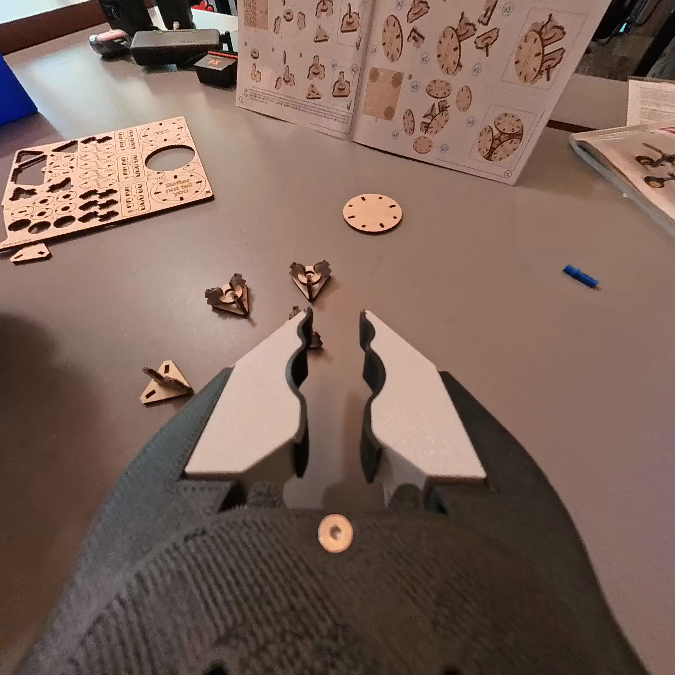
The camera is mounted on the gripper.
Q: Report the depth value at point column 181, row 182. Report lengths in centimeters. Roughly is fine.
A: 29 cm
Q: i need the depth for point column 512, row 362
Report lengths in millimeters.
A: 184 mm
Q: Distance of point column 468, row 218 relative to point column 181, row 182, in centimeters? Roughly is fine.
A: 28 cm
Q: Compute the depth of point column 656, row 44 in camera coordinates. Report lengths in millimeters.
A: 1114 mm
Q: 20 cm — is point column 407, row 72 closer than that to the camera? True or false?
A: false
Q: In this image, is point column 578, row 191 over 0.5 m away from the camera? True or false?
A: false
